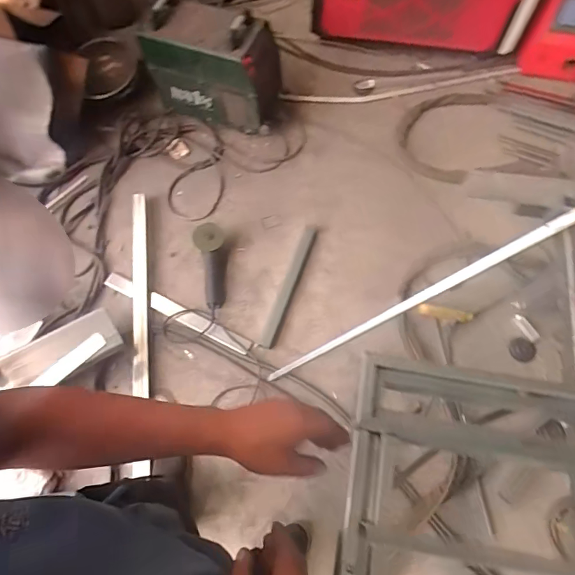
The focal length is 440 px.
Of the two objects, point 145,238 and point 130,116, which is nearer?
point 145,238

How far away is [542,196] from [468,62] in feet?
4.827

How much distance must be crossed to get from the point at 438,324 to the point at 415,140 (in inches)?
33.10

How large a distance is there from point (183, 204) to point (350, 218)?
704 mm

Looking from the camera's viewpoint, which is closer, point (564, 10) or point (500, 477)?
point (500, 477)

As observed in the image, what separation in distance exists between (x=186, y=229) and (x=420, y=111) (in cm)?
118.9

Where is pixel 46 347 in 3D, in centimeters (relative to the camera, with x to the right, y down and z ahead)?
(-79.3, 19.9, 143.7)

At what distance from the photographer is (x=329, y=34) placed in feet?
6.827

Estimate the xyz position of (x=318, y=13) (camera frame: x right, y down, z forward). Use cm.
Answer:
(15.2, -135.2, 214.7)

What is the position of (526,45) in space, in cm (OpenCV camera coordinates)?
(108.7, -110.1, 198.3)

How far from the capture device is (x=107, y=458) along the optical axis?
0.462 metres

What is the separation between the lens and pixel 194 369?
5.144 ft

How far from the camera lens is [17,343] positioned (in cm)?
153.0

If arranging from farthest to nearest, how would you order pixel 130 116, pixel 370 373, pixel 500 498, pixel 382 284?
1. pixel 130 116
2. pixel 382 284
3. pixel 500 498
4. pixel 370 373

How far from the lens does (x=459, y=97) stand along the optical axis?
1.981 metres

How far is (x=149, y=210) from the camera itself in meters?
1.819

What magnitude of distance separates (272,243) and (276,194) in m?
0.252

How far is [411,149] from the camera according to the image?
188.9 cm

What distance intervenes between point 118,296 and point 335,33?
1.603 m

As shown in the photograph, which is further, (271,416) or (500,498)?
(500,498)

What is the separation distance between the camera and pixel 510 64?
200.6cm

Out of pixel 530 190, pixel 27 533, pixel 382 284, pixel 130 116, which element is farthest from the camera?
pixel 130 116

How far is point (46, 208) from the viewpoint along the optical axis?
1.945 metres
